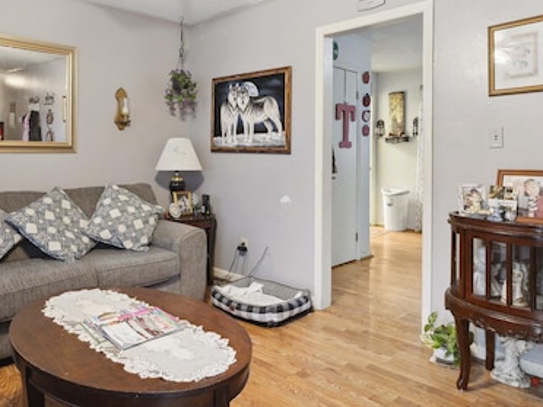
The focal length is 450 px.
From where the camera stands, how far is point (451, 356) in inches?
100

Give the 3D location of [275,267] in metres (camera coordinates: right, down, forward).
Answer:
(0.03, 0.52, 3.74)

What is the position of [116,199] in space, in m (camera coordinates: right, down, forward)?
(-1.15, -0.04, 3.33)

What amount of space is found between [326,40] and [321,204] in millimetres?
1219

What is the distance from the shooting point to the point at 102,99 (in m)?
3.76

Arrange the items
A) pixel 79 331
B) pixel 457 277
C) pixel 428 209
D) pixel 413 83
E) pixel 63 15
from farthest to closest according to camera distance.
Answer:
pixel 413 83 → pixel 63 15 → pixel 428 209 → pixel 457 277 → pixel 79 331

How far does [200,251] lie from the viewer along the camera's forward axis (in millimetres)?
3290

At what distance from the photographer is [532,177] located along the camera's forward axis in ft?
7.44

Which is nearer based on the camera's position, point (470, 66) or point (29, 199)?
point (470, 66)

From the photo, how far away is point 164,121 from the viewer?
13.8ft

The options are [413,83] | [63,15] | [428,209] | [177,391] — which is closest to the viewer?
[177,391]

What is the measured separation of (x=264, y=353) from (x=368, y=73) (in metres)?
3.38

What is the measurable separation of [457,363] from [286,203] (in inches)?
64.5

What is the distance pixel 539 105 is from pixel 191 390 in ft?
6.95

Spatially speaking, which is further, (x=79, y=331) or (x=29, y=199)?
(x=29, y=199)

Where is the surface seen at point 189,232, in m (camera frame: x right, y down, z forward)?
(-0.60, 0.20, 3.28)

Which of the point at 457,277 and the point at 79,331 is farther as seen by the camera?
the point at 457,277

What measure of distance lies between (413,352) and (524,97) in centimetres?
158

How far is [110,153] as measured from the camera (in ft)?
12.7

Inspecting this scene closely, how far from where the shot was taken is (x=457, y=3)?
2.47 metres

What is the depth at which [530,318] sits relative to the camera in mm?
1982

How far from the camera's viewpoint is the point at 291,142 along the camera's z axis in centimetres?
348

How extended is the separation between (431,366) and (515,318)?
0.69 meters
